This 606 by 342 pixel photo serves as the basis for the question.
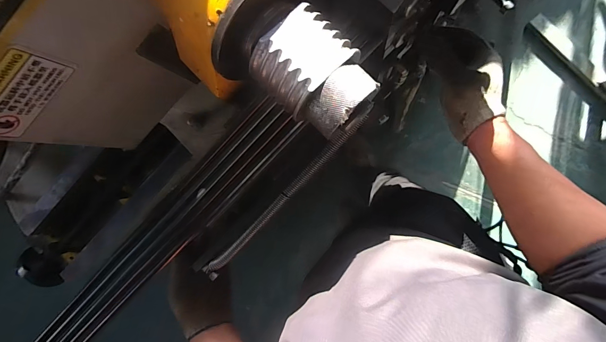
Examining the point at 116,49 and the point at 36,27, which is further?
the point at 116,49

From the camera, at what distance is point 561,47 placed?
4.217 feet

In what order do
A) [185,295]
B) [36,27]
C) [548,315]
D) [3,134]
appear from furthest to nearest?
[185,295]
[3,134]
[36,27]
[548,315]

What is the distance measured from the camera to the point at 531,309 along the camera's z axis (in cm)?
23.7

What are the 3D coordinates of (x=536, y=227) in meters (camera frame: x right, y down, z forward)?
(0.270, 0.065, 0.370)

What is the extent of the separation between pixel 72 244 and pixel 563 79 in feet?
6.413

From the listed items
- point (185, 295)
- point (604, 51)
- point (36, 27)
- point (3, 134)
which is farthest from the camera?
point (604, 51)

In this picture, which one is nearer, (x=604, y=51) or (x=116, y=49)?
(x=116, y=49)

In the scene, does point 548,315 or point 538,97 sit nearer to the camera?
point 548,315

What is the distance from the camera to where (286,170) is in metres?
0.396

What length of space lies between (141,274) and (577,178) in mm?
1660

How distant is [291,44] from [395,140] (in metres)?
1.225

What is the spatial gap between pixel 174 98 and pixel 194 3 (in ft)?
1.028

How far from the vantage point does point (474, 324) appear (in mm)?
237

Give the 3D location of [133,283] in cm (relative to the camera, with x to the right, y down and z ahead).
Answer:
(-21.4, 14.2, 40.5)

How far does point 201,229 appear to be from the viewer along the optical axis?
390 mm

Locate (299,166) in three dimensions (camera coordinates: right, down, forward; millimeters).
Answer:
(-5, -6, 402)

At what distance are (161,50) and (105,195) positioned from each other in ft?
2.543

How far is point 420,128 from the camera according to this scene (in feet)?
4.500

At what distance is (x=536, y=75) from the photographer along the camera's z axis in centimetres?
133.1

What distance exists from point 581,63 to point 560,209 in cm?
132.8

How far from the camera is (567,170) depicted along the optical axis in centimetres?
134.2

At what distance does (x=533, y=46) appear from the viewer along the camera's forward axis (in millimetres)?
1331
